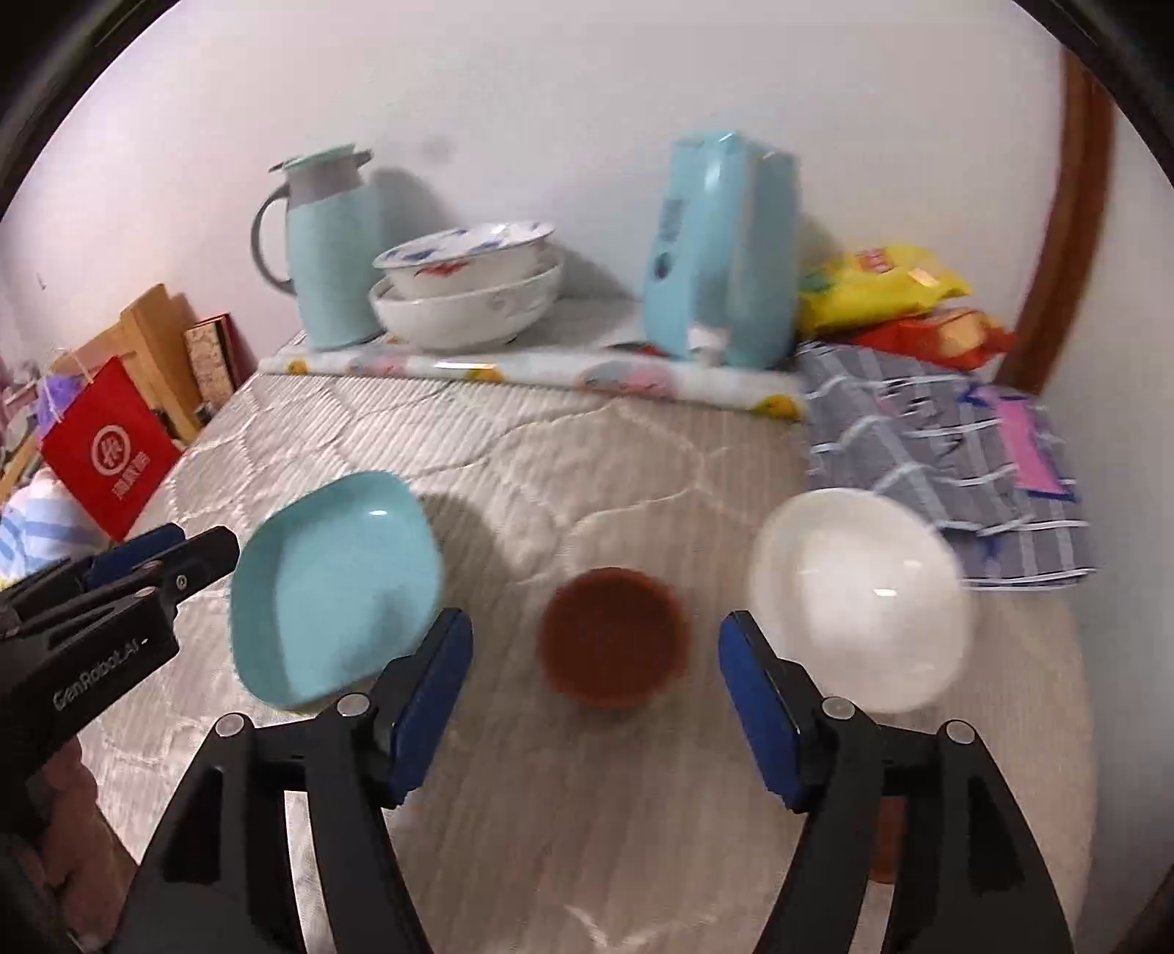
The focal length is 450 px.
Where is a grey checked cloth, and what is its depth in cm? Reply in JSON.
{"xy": [902, 428], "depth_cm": 26.6}
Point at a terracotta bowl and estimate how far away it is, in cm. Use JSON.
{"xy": [613, 634], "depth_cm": 21.9}
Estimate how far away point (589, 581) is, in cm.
22.7
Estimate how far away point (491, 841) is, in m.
0.165
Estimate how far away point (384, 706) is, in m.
0.071
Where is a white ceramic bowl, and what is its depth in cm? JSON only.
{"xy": [491, 316], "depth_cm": 35.6}
